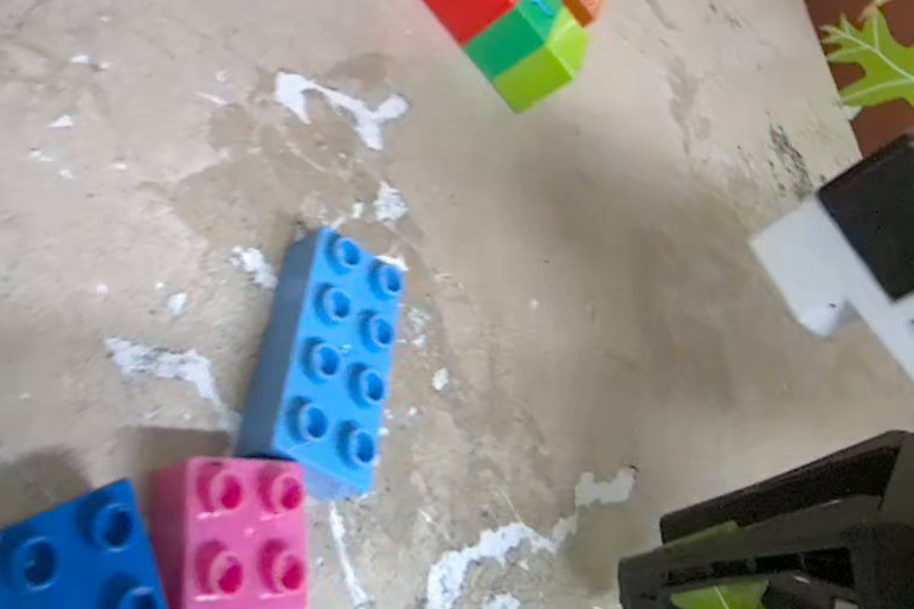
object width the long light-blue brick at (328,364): 3.6 centimetres
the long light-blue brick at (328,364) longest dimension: 6.2 centimetres
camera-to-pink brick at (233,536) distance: 17.8 centimetres
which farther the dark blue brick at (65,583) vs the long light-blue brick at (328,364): The long light-blue brick
